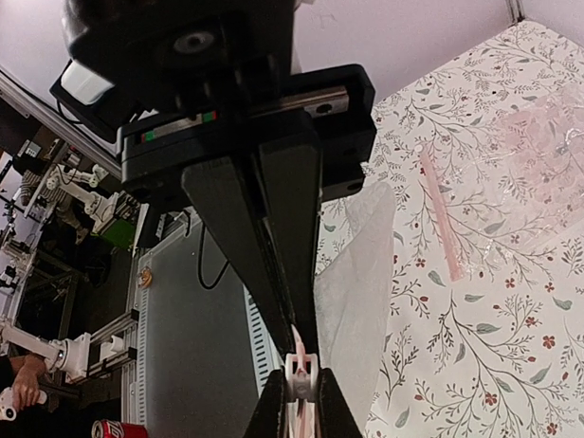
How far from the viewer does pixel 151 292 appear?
79.6 centimetres

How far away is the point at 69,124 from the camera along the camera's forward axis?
1.966 ft

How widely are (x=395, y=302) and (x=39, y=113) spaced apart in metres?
0.81

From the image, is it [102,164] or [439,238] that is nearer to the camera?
[439,238]

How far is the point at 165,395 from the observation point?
22.83 inches

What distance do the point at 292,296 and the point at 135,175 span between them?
6.7 centimetres

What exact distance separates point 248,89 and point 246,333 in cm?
53.8

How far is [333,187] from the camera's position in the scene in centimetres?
14.9

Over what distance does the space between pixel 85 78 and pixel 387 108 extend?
559 mm

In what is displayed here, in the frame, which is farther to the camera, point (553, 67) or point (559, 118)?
point (553, 67)

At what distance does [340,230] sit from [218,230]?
45.7 centimetres

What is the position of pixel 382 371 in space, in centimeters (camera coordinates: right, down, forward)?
(11.9, 20.2, 38.5)

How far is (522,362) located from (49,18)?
3.218 ft

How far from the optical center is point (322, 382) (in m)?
0.08

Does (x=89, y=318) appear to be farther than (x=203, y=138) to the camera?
Yes

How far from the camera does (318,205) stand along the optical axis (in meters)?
0.10

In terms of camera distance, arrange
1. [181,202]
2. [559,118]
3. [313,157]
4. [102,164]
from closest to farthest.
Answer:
[313,157], [181,202], [559,118], [102,164]

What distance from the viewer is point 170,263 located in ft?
2.66

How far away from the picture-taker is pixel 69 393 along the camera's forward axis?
204.1 centimetres

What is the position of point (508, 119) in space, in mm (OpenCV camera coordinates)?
(369, -168, 447)

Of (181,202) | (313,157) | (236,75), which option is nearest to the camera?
(236,75)

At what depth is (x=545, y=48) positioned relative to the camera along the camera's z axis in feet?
1.49

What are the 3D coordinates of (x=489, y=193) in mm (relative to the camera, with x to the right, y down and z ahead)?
(292, -37, 415)
